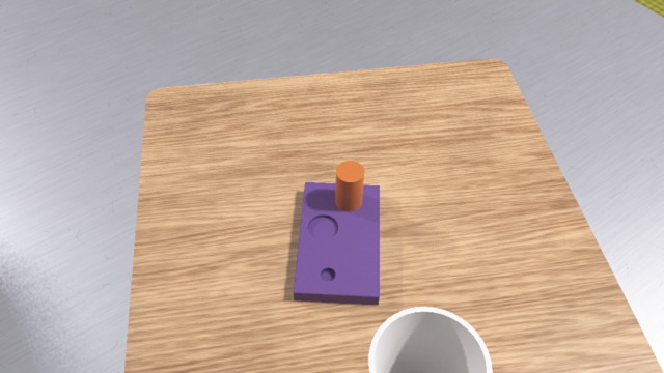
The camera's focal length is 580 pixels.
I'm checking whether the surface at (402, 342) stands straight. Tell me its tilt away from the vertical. Around 6°.
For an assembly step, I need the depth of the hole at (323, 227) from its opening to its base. Around 4mm.
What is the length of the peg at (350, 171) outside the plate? Around 40mm.
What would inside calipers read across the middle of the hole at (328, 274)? Around 12mm.
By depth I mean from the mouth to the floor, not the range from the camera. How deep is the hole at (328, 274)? Around 6mm.
